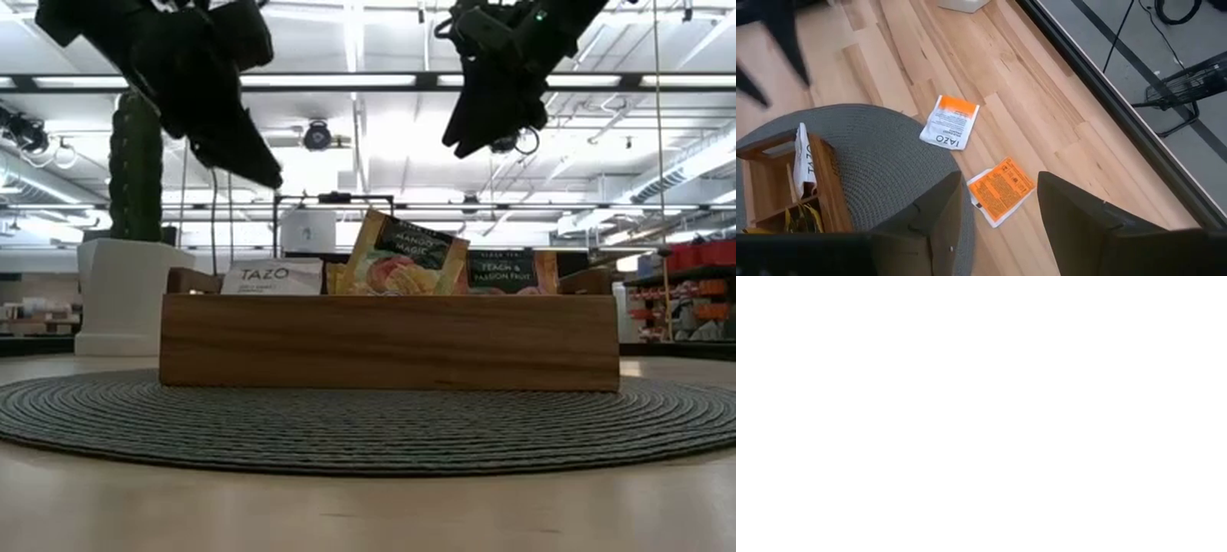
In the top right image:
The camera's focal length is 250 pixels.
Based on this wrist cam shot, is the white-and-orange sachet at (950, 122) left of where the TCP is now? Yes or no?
yes
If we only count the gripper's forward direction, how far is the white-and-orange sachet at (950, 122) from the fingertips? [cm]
24.0 cm
